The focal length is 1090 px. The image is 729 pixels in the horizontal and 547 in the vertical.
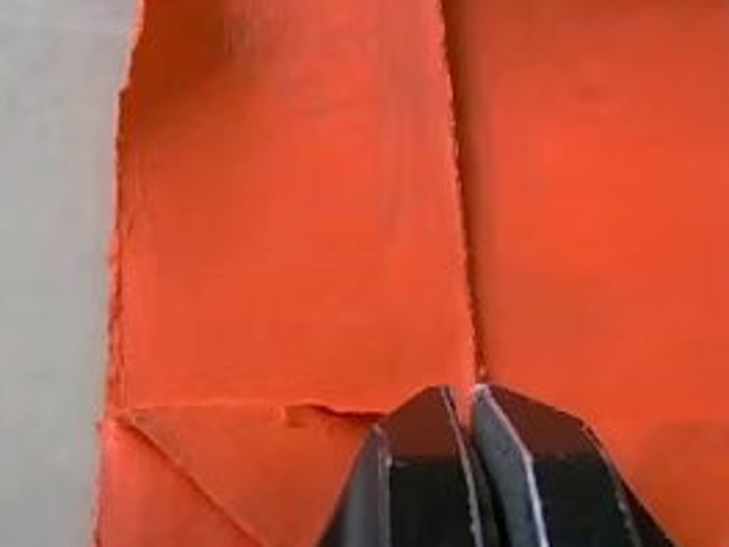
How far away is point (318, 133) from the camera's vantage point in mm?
122

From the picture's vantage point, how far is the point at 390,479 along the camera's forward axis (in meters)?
0.080

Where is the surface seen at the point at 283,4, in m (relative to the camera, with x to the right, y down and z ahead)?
(-0.010, -0.032, 0.131)

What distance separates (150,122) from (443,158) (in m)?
0.033

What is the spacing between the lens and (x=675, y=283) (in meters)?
0.114

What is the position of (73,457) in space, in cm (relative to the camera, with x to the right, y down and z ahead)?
(-2.9, 1.8, 10.6)

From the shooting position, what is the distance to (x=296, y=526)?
0.324ft

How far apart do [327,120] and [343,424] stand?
0.036m

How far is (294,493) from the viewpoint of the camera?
0.331 feet

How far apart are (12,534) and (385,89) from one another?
0.203ft

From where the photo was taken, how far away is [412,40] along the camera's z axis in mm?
128

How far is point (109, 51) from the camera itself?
13.4 cm

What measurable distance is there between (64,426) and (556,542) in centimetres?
5.8

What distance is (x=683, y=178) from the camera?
4.75 inches

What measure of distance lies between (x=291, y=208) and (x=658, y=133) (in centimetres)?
4.2

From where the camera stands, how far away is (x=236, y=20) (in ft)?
0.428

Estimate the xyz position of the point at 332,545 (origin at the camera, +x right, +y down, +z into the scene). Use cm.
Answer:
(-0.2, 1.9, 7.7)
